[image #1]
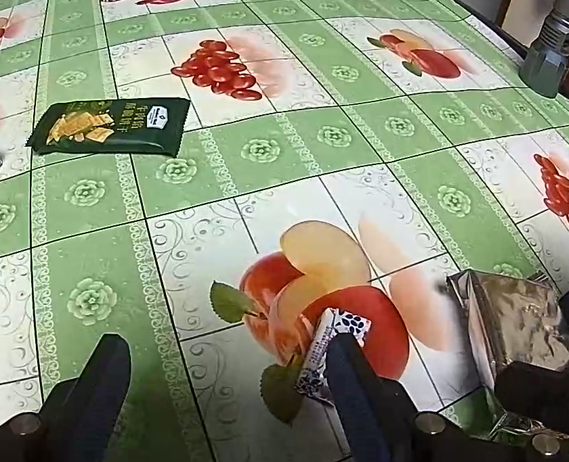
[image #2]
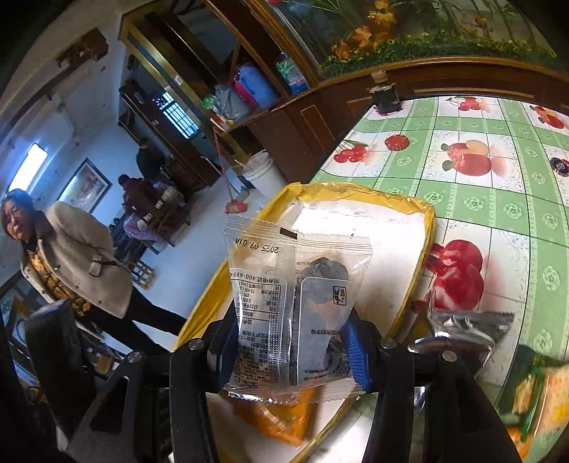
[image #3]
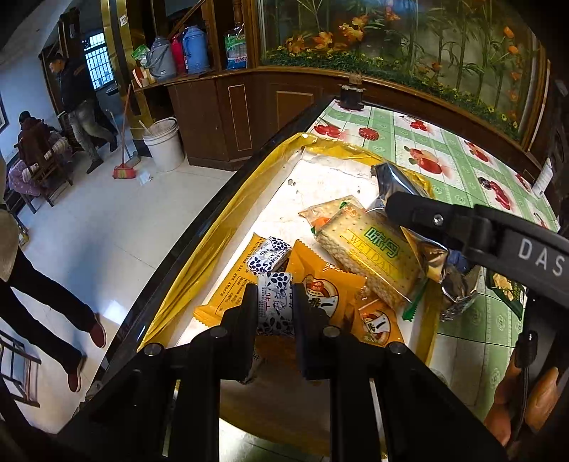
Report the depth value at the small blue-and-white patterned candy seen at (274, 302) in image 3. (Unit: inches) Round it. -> 4 inches.
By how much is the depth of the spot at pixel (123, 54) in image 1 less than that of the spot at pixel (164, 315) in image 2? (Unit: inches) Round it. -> 26 inches.
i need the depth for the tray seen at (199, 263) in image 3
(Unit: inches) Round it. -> 6 inches.
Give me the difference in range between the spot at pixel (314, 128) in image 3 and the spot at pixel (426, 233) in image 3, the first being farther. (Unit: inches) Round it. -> 10 inches.
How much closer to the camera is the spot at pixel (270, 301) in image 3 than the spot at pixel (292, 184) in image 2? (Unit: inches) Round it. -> 6 inches.
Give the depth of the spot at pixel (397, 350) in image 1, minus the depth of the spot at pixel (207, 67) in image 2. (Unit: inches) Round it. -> -49 inches.
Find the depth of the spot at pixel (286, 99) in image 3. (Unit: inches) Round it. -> 45 inches.
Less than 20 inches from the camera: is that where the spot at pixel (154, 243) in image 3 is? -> No.
